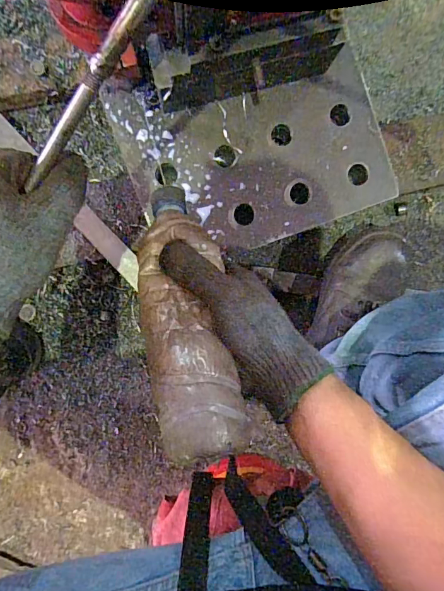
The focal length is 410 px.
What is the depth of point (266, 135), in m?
0.492
